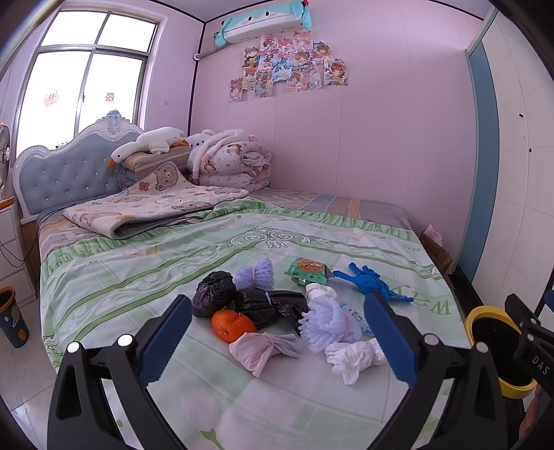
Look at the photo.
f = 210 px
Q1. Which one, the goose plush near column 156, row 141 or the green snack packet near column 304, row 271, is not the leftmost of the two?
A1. the green snack packet

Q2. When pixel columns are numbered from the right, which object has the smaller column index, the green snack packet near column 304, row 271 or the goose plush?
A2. the green snack packet

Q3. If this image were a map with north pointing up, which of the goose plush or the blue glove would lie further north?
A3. the goose plush

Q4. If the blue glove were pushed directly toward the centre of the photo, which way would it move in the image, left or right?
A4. left

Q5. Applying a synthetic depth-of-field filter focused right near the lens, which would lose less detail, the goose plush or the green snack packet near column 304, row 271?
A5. the green snack packet

